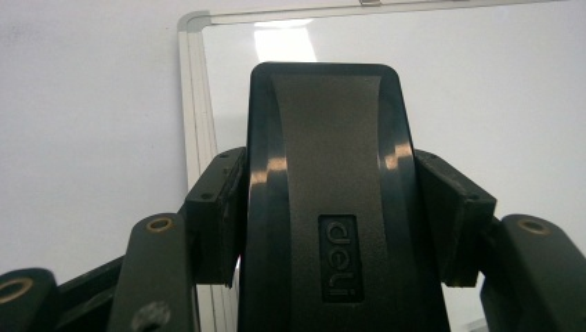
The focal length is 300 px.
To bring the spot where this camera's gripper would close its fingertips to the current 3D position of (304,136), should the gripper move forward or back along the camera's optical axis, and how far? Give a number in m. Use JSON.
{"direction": "back", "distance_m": 0.021}

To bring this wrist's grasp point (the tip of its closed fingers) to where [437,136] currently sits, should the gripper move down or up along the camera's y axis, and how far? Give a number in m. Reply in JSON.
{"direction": "up", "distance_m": 0.021}

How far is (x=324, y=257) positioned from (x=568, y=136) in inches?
8.83

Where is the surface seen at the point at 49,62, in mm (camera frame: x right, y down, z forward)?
(-172, -73, 210)

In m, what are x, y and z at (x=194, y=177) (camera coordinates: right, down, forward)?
(-0.053, 0.006, 0.159)

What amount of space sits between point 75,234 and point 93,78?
11.4 centimetres

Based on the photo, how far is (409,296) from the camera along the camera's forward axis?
0.236 ft

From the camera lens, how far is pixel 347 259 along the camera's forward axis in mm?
75

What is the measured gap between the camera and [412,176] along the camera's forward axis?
0.087 metres

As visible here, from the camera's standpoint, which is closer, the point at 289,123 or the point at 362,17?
the point at 289,123

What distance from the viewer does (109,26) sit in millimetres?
235

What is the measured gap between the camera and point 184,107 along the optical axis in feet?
0.602

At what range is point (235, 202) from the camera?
0.261ft

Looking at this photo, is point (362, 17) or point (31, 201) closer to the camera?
point (31, 201)

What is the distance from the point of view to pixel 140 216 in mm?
156

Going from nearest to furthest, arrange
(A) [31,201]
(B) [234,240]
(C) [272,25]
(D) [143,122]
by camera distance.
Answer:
(B) [234,240]
(A) [31,201]
(D) [143,122]
(C) [272,25]

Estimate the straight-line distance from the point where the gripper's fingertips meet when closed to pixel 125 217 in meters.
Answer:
0.109

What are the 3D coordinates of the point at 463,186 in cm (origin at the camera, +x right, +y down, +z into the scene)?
(4.2, 0.5, 7.4)

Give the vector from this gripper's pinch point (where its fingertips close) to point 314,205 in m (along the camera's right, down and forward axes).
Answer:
(-0.004, 0.009, -0.031)

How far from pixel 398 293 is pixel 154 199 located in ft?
0.441

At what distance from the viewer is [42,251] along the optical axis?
0.468 ft

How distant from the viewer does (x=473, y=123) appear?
0.659 ft

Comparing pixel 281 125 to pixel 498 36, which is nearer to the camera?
pixel 281 125

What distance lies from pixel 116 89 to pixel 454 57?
0.253 meters

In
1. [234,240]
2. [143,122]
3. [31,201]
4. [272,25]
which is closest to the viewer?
[234,240]

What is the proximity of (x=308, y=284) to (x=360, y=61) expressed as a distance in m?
0.193

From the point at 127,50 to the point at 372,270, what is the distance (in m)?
0.234
